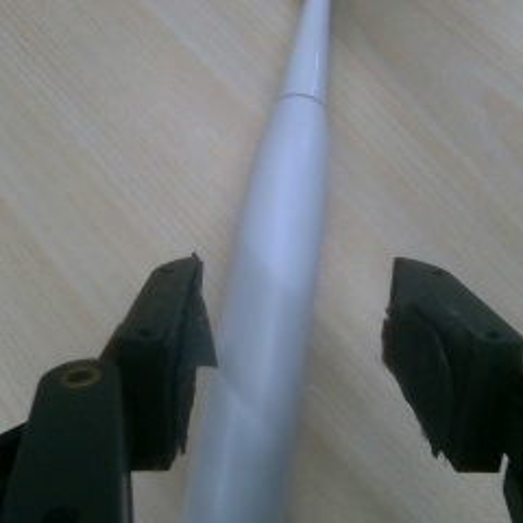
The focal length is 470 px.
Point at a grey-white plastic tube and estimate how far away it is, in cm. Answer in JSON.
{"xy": [245, 445], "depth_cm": 11.5}
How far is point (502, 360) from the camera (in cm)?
7.0
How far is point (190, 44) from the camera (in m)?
0.17
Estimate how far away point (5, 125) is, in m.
0.16
